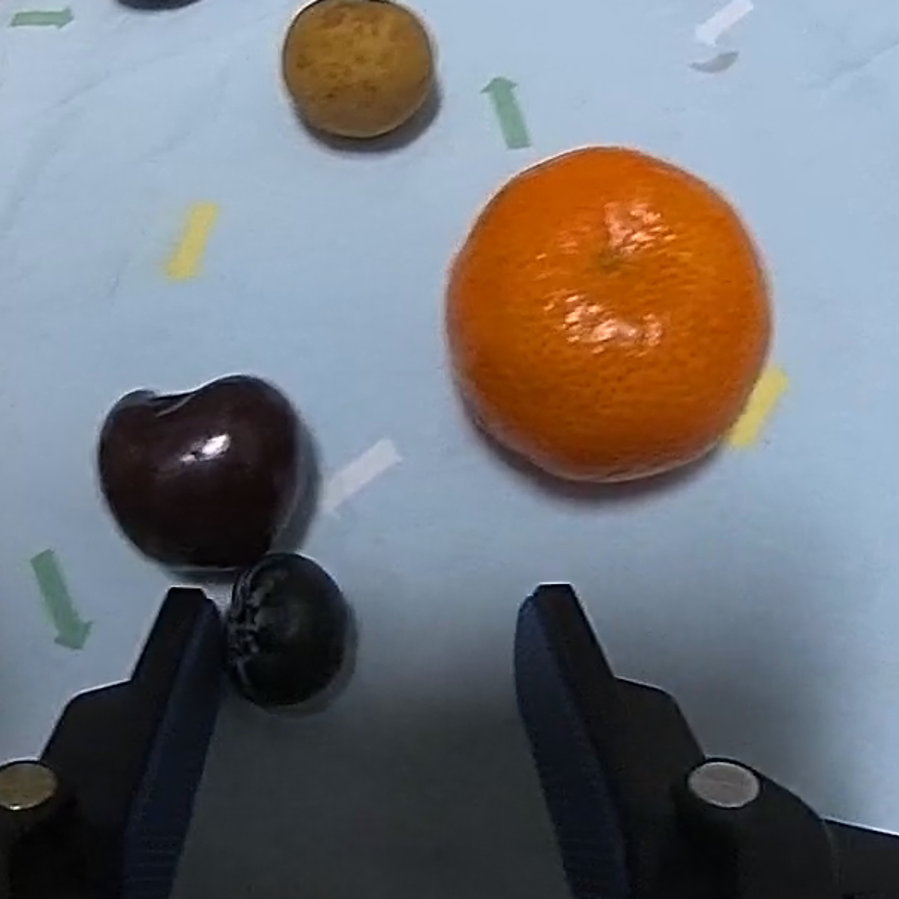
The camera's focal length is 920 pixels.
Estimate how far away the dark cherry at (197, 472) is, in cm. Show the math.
True size ≈ 2.9 cm
Opposite edges: (98, 472), (303, 472)
Apparent size = 303 - 98 = 205 px
Depth = focal length * true size / apparent size = 920 * 2.9 / 205 = 13.0 cm
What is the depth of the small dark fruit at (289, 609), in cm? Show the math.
True size ≈ 2.1 cm
Opposite edges: (289, 553), (289, 706)
Apparent size = 706 - 553 = 153 px
Depth = focal length * true size / apparent size = 920 * 2.1 / 153 = 12.6 cm
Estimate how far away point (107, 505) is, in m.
0.127
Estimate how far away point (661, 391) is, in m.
0.110
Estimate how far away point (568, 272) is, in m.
0.113
